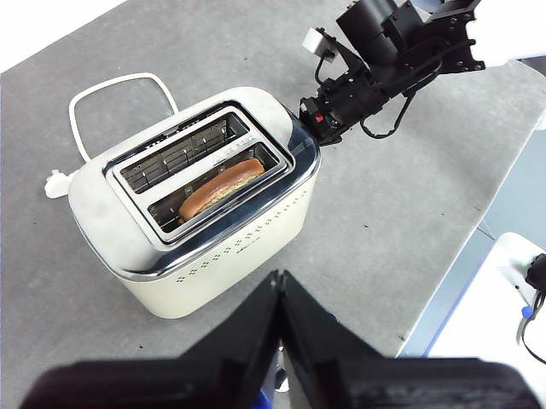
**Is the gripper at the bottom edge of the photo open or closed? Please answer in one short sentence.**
The gripper is closed.

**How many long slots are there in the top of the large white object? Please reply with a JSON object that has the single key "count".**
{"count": 2}

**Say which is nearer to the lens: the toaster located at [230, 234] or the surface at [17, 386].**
the toaster located at [230, 234]

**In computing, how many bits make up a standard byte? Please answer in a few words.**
Eight bits

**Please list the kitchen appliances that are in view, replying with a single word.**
Toaster

